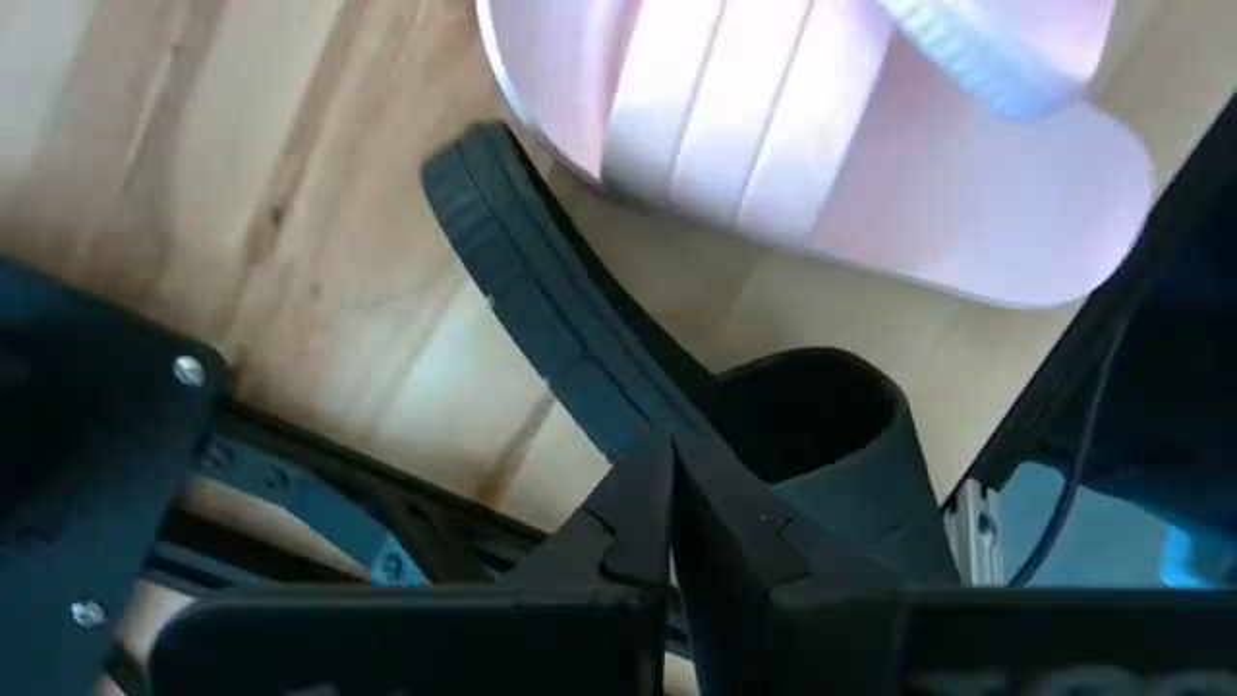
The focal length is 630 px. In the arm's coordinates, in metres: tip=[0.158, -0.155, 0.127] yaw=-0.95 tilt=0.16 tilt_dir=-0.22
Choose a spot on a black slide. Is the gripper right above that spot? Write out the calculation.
Black slide: pixel (580, 329)
Spot straight below the gripper: (606, 311)
Error right in the image: about -0.014 m
Error up in the image: about 0.011 m (measured parallel to the ground, though from here the point appears below the landing spot)
Image right, in the arm's axes = (cos(yaw), sin(yaw)) = (cos(-0.95), sin(-0.95)) = (0.582, -0.813)
Image up, in the arm's axes = (-sin(yaw), cos(yaw)) = (0.813, 0.582)
Move = error right * image right + error up * image up = -0.014 * (0.582, -0.813) + 0.011 * (0.813, 0.582) = (0.001, 0.018) m
New position = tip + move = (0.158, -0.155) + (0.001, 0.018) = (0.159, -0.137) m
Length of the move = sqrt(0.001^2 + 0.018^2) = 0.018 m
Lined up (within 0.02 m)? 0.018 < 0.02, so yes
